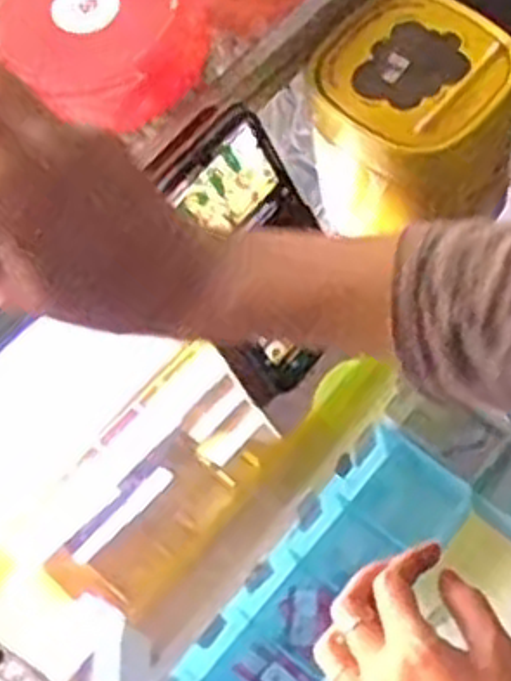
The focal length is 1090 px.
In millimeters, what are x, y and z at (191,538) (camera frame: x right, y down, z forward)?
(-54, 171, 966)

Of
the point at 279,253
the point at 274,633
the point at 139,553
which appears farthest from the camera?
the point at 139,553

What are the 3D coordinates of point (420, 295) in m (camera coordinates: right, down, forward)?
(0.063, -0.017, 0.416)

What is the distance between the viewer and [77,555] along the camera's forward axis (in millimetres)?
942

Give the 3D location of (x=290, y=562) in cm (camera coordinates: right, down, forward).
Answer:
(2.4, 14.9, 73.9)

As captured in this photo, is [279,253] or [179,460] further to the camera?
[179,460]

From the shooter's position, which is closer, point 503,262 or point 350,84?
point 503,262

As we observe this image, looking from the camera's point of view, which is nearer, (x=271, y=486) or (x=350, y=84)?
(x=350, y=84)

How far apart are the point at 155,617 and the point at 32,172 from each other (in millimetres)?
602

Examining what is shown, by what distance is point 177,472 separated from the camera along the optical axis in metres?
0.968

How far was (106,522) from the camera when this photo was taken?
3.124 feet

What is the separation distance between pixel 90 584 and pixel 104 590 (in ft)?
0.043

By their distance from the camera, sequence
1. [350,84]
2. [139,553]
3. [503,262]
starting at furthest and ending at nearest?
1. [139,553]
2. [350,84]
3. [503,262]

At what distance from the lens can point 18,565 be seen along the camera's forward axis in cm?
97.4

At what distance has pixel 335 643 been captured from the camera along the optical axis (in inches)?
22.45

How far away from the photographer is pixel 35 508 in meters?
1.009

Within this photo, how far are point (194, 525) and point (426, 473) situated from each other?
10.27 inches

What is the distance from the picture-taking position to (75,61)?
563 millimetres

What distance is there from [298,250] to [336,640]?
22.8 cm

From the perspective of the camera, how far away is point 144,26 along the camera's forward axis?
553mm

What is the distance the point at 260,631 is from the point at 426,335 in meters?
0.399

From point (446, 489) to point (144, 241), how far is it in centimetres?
40.2

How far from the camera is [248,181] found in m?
0.553
